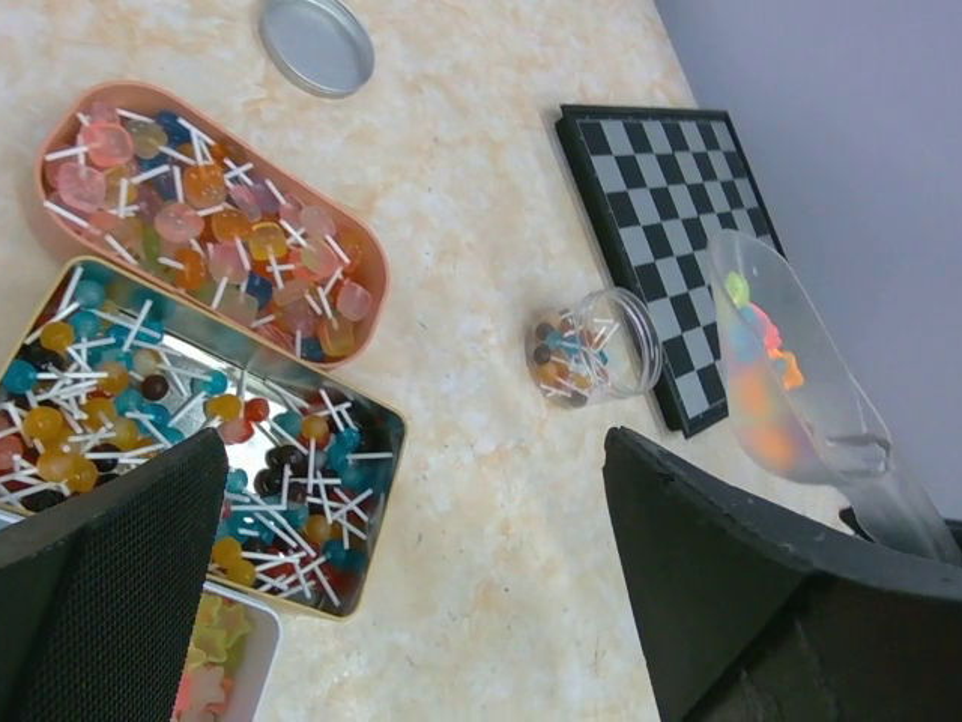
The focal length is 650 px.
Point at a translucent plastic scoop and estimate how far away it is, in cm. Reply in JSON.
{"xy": [813, 435], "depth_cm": 26.0}
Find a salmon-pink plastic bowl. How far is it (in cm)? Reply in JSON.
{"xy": [136, 97], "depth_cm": 33.7}
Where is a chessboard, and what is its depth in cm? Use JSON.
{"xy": [663, 179], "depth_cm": 64.8}
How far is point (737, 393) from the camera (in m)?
0.271
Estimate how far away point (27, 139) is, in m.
0.338
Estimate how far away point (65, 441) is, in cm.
28.5
